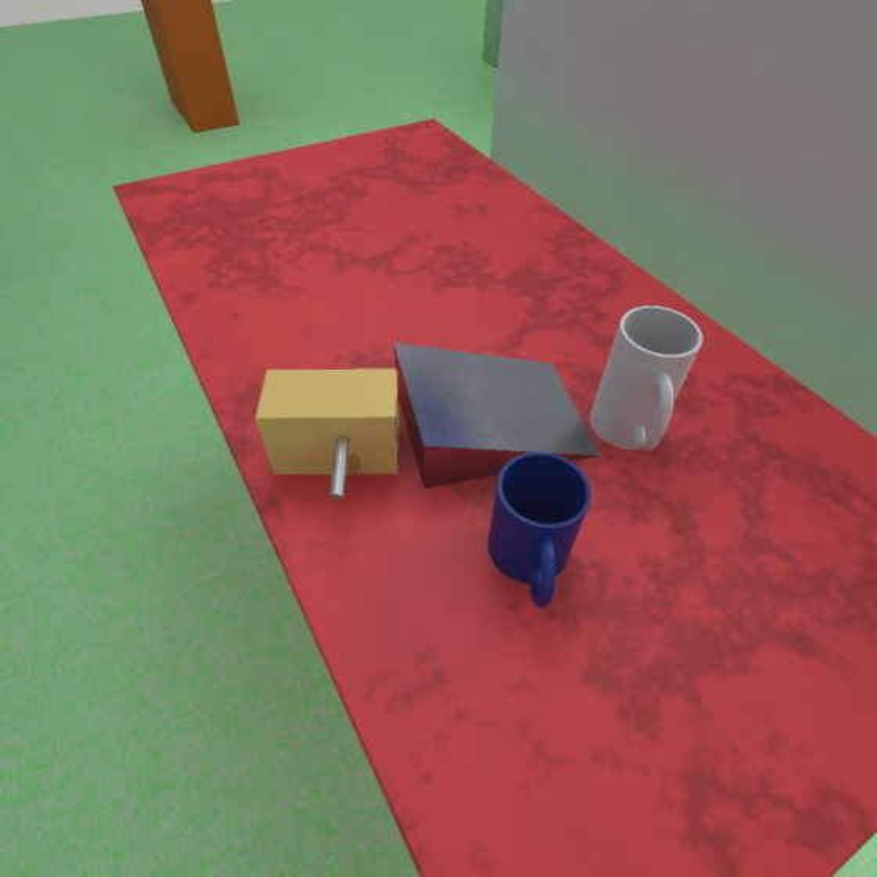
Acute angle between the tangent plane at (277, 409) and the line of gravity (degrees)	89
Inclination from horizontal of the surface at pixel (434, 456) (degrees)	90
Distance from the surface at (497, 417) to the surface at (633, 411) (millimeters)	119
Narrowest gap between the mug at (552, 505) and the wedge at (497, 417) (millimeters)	42
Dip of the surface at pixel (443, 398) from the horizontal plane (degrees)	19
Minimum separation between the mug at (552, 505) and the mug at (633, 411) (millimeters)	91
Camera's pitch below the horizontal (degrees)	50
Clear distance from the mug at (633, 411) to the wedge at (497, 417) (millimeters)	5
